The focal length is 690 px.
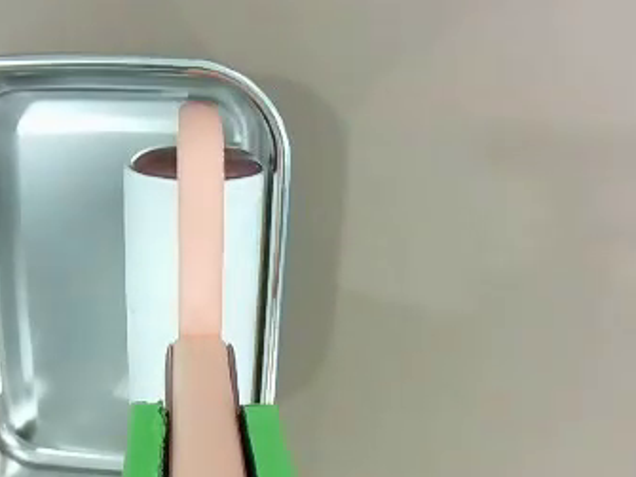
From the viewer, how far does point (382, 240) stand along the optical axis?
272mm

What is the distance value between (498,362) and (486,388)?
1.3 centimetres

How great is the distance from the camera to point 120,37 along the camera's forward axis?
9.46 inches

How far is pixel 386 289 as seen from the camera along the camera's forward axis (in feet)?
0.91

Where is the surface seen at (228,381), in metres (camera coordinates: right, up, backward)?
(-0.019, -0.031, -0.149)

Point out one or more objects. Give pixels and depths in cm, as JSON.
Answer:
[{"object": "white roll", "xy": [150, 278], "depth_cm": 19.5}]

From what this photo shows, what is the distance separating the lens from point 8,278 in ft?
0.84

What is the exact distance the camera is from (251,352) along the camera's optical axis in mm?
220

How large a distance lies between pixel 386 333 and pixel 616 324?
4.29 inches

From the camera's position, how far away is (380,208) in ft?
0.88

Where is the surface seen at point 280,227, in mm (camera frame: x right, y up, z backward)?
(-11, 4, -210)

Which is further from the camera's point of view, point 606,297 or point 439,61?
point 606,297

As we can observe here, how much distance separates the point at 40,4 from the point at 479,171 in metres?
0.18

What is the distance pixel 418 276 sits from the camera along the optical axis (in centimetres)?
27.7

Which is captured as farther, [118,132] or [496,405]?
[496,405]

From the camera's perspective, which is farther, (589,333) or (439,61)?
(589,333)

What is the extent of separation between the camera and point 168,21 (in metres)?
0.24

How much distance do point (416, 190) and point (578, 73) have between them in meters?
0.08
